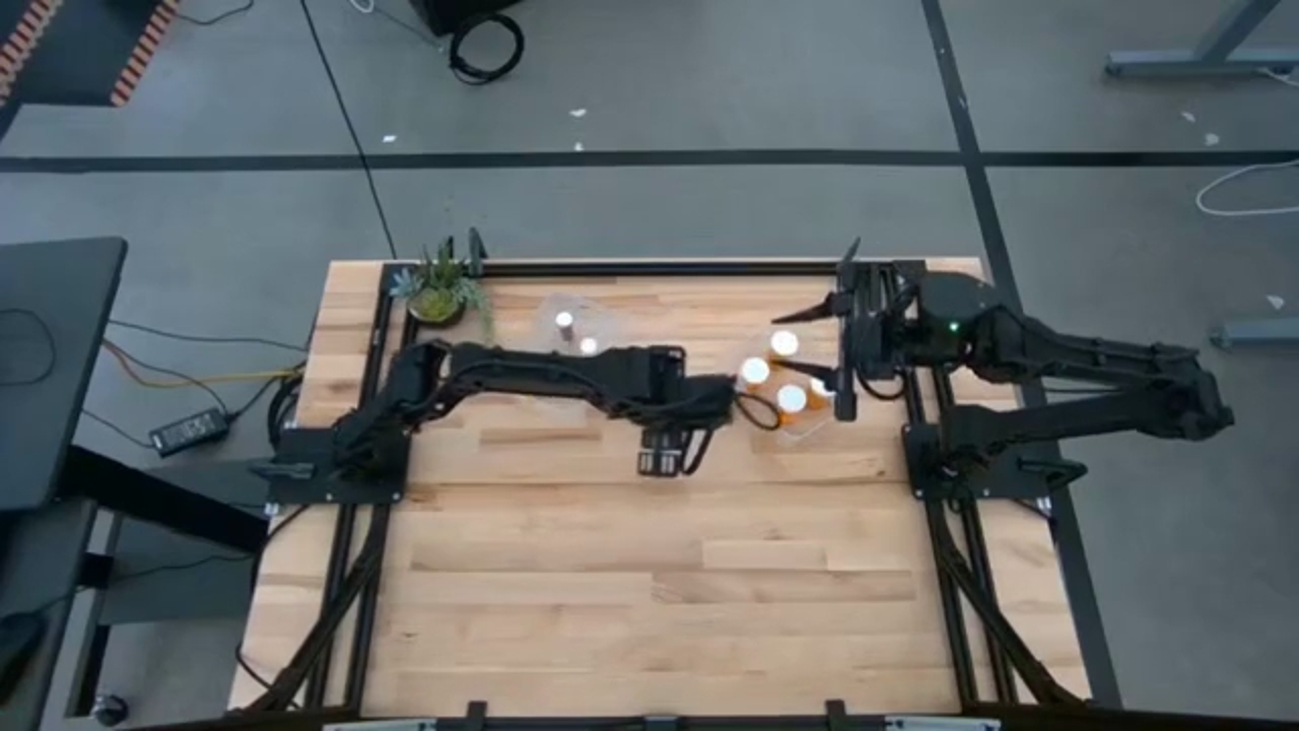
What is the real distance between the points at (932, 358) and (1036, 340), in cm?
10.8
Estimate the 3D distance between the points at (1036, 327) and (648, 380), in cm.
42.7
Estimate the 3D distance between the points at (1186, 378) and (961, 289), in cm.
27.2
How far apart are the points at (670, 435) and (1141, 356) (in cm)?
55.0
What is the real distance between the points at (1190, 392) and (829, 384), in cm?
37.8
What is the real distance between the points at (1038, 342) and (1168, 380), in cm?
13.9
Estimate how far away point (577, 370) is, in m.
0.72
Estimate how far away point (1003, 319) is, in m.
0.70
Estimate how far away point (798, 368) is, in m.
0.75
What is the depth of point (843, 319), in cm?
75.0
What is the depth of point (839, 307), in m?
0.73
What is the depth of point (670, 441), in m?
0.89
